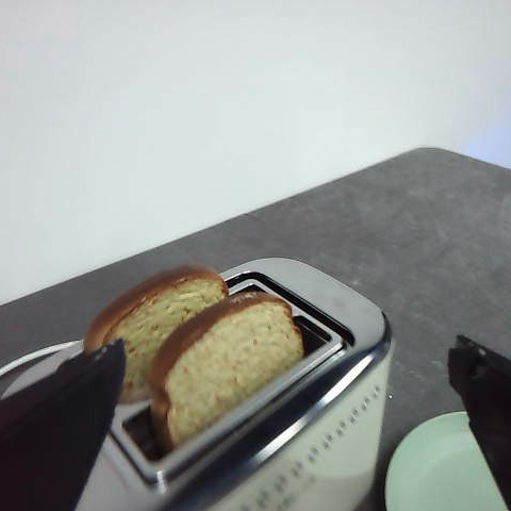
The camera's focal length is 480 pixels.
Am I supposed to move up or down in my camera frame to point at the toaster?
(A) down
(B) up
(A) down
Distance the end effector must still advance to come level with the plate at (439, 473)?
(A) 6.6cm
(B) 44.4cm
(C) 12.4cm
(D) 23.5cm
(D) 23.5cm
How far away does the brown-crusted bread slice at (150, 309) sit from the point where this was shot?
(A) 31.5cm
(B) 55.1cm
(A) 31.5cm
How should I move — left/right, up/down — so the gripper aims at the plate?
(A) right by 13.7cm; up by 27.3cm
(B) right by 13.7cm; down by 27.3cm
(C) left by 13.7cm; down by 27.3cm
(D) left by 13.7cm; up by 27.3cm
(B) right by 13.7cm; down by 27.3cm
From the jaws, how far left or right is the brown-crusted bread slice at (150, 309)?
(A) left by 9.1cm
(B) right by 9.1cm
(A) left by 9.1cm
